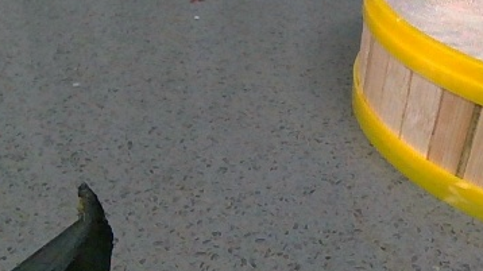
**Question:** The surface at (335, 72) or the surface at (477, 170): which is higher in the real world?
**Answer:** The surface at (477, 170)

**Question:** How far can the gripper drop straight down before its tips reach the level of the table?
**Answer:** 84 mm

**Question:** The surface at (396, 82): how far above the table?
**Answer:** 41 mm

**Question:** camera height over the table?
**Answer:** 155 mm

